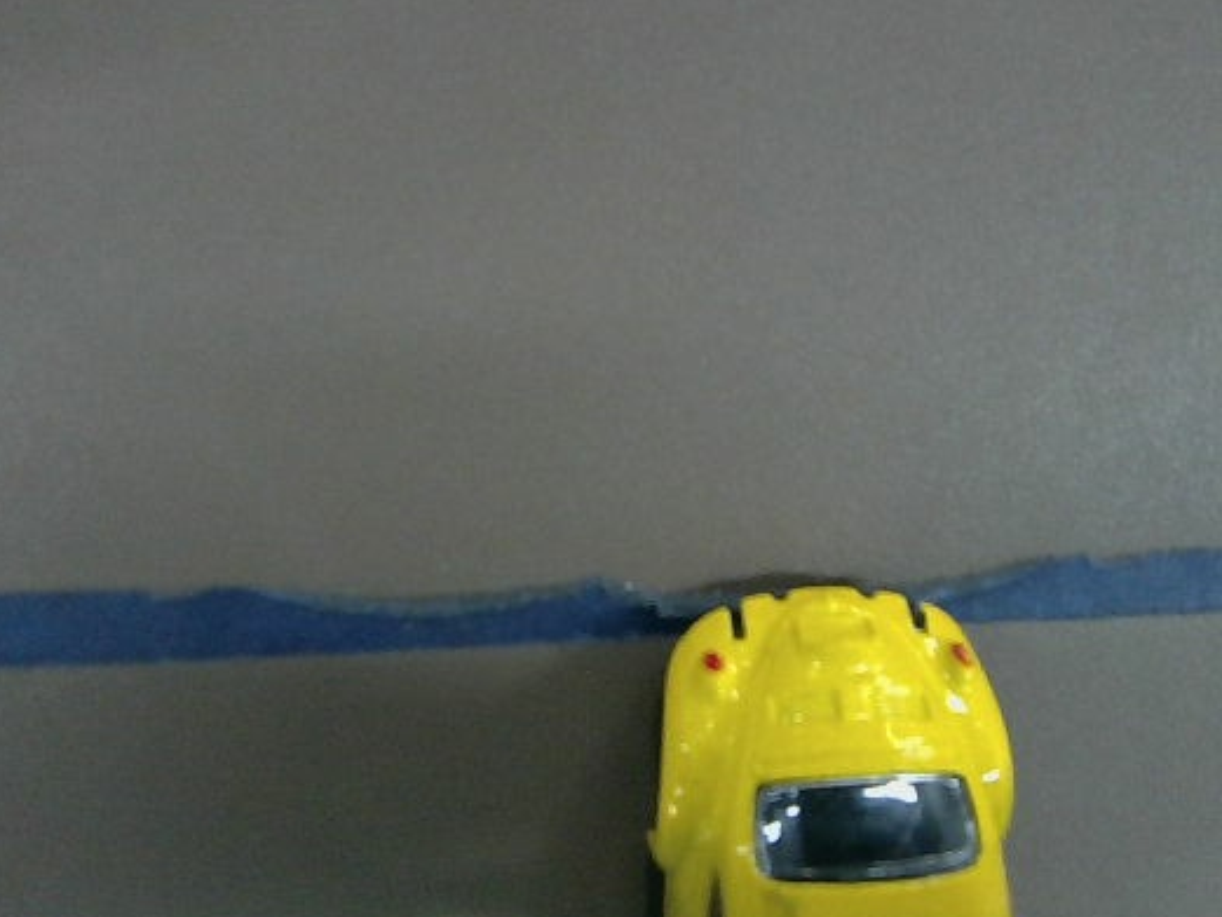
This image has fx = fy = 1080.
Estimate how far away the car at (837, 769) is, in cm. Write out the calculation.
Actual size ≈ 4.4 cm
Opposite edges: (660, 769), (1012, 769)
Apparent size = 1012 - 660 = 352 px
Distance = focal length × actual size / apparent size = 1080 × 4.4 / 352 = 13.5 cm
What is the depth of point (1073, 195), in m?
0.155
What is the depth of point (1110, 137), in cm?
15.4
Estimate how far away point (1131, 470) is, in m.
0.161
